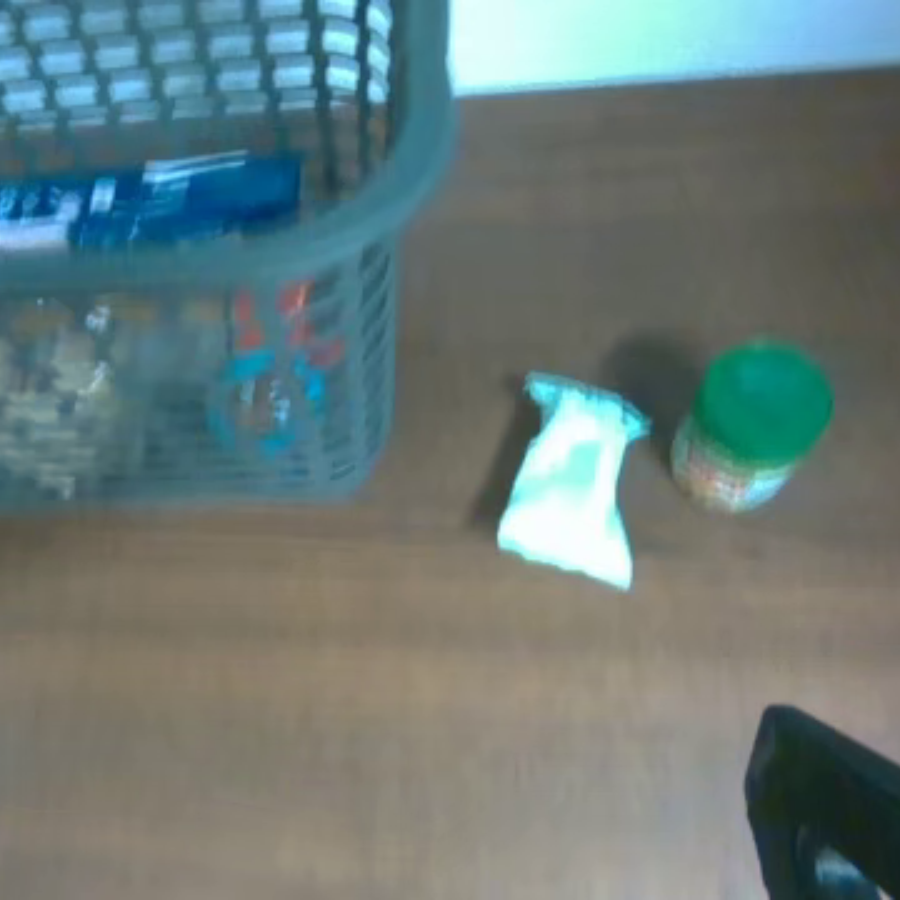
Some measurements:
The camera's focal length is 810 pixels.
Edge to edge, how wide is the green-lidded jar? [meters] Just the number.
0.061
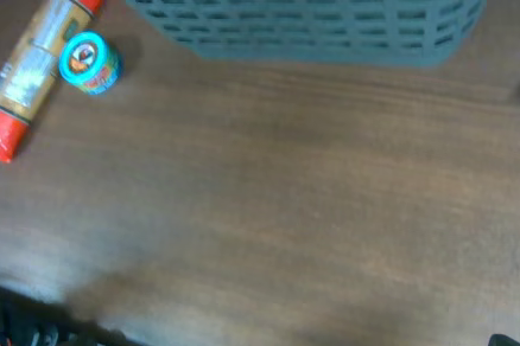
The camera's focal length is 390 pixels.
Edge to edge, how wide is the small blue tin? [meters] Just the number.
0.085
